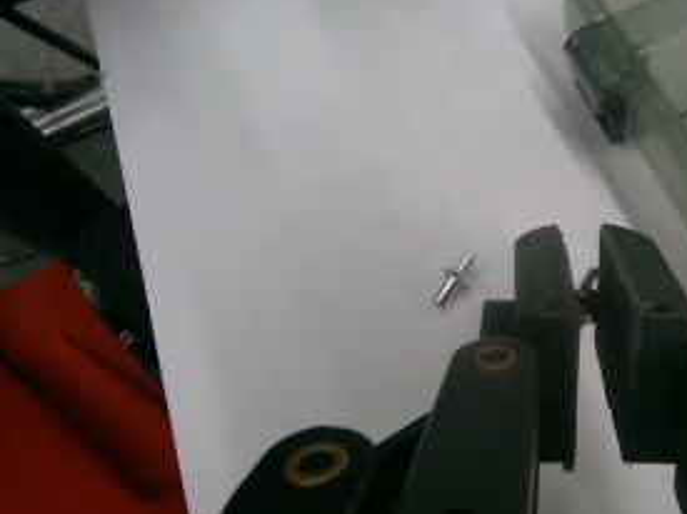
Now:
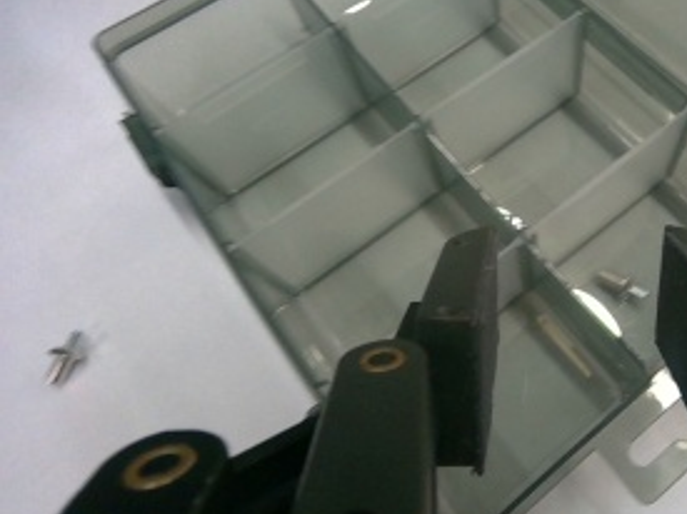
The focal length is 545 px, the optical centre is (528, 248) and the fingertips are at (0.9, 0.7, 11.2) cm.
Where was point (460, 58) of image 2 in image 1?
out of view
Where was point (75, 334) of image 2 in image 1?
[469, 256]
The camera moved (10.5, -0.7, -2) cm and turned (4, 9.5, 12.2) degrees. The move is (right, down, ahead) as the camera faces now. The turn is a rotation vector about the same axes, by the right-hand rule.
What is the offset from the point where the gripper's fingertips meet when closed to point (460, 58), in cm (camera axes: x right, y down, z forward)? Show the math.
Same point in image 1: out of view, so can't triangulate
Depth by eye ≈ 21.7 cm
Right of the camera = (x - centre x) · depth / focal length = (460 - 528) · 21.7 / 545 = -2.7 cm
Down from the camera = (y - centre y) · depth / focal length = (58 - 248) · 21.7 / 545 = -7.6 cm
Offset = (right, down, depth) - fingertips = (-2.7, -7.6, 21.7) - (0.9, 0.7, 11.2) = (-3.6, -8.3, 10.5) cm
Is that point where the fingertips would close? no
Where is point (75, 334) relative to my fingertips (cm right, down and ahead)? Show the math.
Same point in image 1: (469, 256)
Lens distortion: small
With the camera's turn undone = (469, 256) rotated by (-4, -9.5, -12.2) degrees = (383, 317)
Shift in x = 383 - 75 = 308 px
Pixels from centre = 383 - 528 = -145 px
Depth = (focal length · move right - pixels from centre · move ahead) / shift = (545 · 10.5 - (-145) · (-2)) / 308 = (5722.5 - 290) / 308 = 5432.5 / 308 = 17.6 cm
Right of the camera ≈ -14.8 cm
Down from the camera ≈ 2.8 cm
Offset = (right, down, depth) - fingertips = (-14.8, 2.8, 17.6) - (0.9, 0.7, 11.2) = (-15.7, 2.1, 6.4) cm
Is that point where the fingertips would close? no
